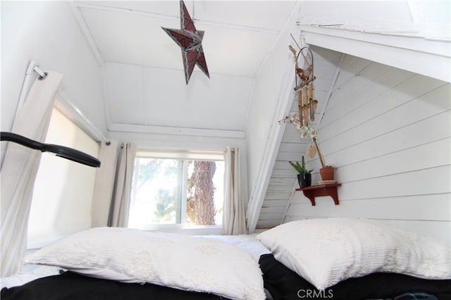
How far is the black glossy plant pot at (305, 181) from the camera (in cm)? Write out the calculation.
Endpoints: (304, 173), (304, 188)
Actual span ≈ 13.2 cm
Apparent span = 188 − 173 = 15 px
Focal length ≈ 220 px
Distance = focal length × actual span / apparent span = 220 × 13.2 / 15 = 193.6 cm
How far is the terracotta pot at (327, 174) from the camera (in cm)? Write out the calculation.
Endpoints: (319, 173), (334, 173)
Actual span ≈ 11.7 cm
Apparent span = 334 − 319 = 15 px
Distance = focal length × actual span / apparent span = 220 × 11.7 / 15 = 171.6 cm
